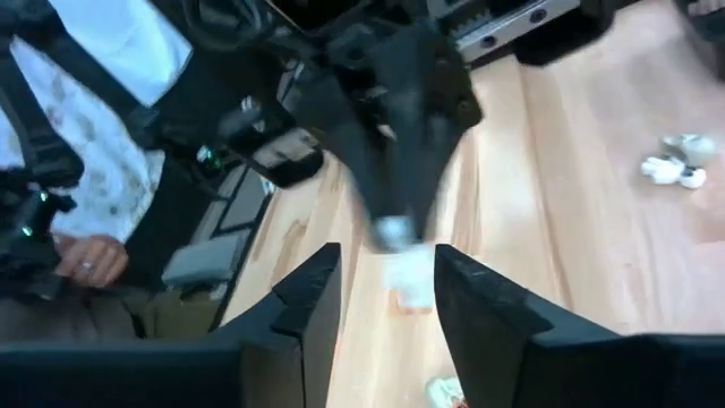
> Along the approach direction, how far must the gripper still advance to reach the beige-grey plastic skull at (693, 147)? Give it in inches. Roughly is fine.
Approximately 6 in.
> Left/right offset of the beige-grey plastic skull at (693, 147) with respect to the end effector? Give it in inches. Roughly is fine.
Just about 9 in to the right.
